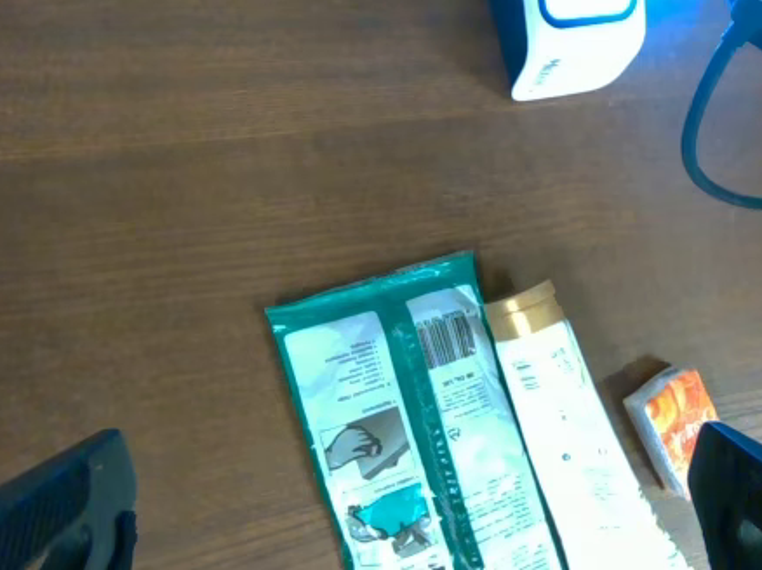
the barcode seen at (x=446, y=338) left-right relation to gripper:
Right
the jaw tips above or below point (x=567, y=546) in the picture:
Above
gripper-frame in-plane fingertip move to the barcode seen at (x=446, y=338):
Right 19mm, down 139mm
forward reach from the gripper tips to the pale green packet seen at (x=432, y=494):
179mm
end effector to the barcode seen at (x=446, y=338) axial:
241mm
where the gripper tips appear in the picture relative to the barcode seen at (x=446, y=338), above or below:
Below
